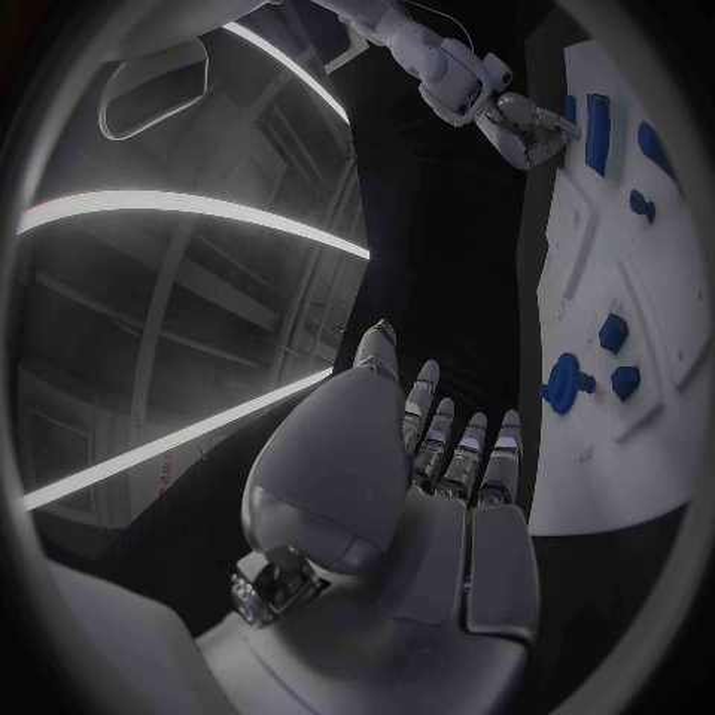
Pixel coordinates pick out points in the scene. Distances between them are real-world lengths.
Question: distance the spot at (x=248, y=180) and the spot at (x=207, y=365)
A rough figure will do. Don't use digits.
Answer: One hundred seventy-six centimetres.

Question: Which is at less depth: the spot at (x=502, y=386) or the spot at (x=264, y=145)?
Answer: The spot at (x=502, y=386).

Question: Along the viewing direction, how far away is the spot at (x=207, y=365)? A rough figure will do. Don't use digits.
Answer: One hundred ninety-nine centimetres.

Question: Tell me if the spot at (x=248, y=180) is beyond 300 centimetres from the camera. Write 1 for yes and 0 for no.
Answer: 0

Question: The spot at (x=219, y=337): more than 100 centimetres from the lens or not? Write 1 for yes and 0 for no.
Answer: 1

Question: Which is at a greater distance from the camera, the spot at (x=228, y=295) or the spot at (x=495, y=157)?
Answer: The spot at (x=228, y=295).

